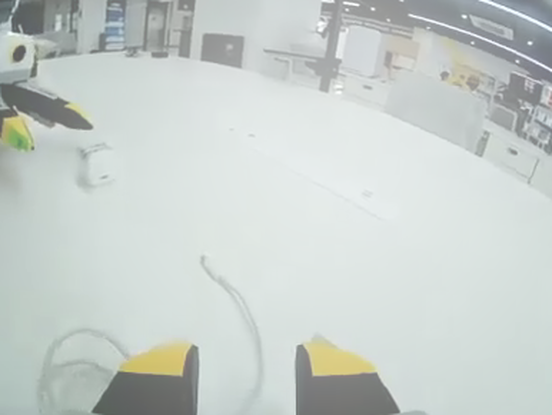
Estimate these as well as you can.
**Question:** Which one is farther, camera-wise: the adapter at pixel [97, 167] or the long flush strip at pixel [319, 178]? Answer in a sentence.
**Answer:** The farther one is the long flush strip.

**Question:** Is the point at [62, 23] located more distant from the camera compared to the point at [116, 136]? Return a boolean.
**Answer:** True

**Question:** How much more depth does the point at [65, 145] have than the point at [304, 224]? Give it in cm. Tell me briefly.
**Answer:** Approximately 5.0 cm.

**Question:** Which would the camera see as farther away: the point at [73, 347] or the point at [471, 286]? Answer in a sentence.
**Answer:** The point at [471, 286] sits farther back.

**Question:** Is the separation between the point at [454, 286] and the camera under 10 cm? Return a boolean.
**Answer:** False

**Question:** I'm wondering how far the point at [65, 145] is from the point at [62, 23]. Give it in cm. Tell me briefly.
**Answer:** Best guess: 670.0 cm.

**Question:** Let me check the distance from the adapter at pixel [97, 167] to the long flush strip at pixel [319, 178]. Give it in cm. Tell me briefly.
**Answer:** ~25.6 cm

